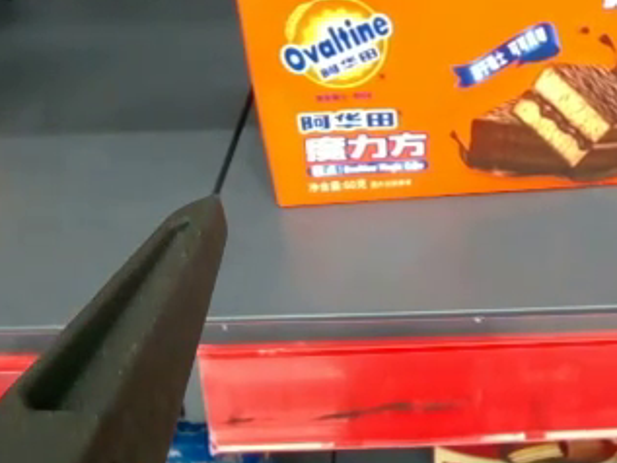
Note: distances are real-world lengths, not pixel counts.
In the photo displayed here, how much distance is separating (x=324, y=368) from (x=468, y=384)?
0.168ft

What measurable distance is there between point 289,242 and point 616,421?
143 mm

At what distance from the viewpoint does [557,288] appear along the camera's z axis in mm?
222

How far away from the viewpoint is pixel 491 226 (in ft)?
0.83

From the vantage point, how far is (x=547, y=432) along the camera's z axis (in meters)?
0.22

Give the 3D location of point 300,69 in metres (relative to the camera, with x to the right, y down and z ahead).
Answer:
(-0.002, -0.060, 0.242)

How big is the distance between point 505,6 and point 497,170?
0.229ft

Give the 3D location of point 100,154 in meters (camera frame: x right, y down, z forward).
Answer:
(-0.099, -0.037, 0.335)

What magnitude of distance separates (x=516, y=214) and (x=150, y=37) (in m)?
0.29

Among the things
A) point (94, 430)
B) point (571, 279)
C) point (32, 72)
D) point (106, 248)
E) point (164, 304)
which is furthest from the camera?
point (32, 72)

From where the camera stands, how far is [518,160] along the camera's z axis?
25.8cm

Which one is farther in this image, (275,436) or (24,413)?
(275,436)

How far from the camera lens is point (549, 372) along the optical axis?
215 millimetres

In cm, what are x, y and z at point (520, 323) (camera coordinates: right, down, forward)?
(7.4, 3.3, 21.5)

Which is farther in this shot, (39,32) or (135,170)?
(39,32)

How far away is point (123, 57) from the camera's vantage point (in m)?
0.42

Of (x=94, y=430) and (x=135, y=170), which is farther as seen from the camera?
(x=135, y=170)

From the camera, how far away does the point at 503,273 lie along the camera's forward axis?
23.3 cm

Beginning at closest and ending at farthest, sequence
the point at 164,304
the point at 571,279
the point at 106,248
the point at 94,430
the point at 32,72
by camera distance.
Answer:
the point at 94,430, the point at 164,304, the point at 571,279, the point at 106,248, the point at 32,72

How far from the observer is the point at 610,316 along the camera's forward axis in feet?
0.68

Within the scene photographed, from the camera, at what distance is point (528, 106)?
242 millimetres

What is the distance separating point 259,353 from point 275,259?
0.140ft

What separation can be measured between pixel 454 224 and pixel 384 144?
43 millimetres
